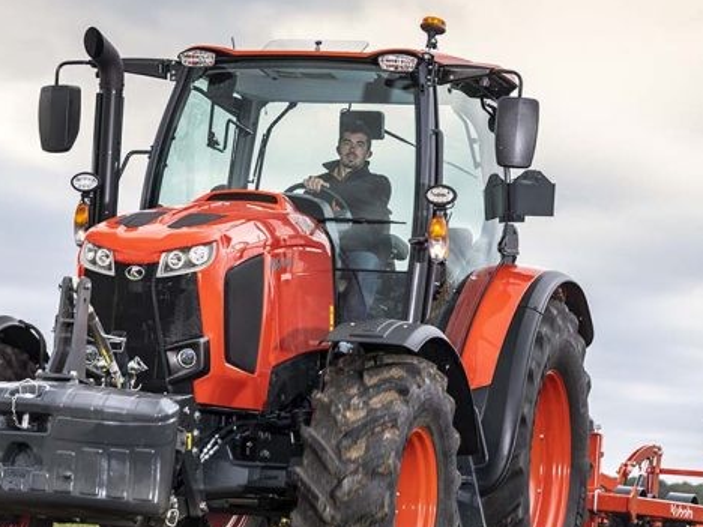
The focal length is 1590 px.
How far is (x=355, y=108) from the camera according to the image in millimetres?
9265

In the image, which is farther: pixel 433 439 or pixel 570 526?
pixel 570 526

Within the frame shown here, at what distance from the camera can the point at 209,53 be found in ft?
31.1

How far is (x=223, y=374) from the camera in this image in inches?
319

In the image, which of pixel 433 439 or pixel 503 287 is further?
pixel 503 287

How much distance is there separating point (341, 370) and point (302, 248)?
987mm

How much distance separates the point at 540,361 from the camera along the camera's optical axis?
30.9ft

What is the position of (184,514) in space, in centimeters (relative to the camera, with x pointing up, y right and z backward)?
(-121, -81, -764)

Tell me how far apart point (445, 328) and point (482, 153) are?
1.30m

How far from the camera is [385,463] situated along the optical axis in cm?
734

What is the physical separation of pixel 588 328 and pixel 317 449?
384cm

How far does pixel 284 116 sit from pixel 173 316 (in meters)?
1.82

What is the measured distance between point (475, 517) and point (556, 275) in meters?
1.92

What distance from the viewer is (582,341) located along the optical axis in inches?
410

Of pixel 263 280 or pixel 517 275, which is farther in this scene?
pixel 517 275

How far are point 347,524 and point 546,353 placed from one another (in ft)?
8.63

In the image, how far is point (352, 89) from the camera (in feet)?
30.5

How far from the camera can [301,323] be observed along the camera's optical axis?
852 cm

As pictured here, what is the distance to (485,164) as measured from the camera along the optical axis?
9.91m

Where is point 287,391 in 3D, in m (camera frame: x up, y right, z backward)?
(-0.67, -0.34, -8.40)

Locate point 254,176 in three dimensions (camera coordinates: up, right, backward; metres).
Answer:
(0.52, -0.58, -9.56)
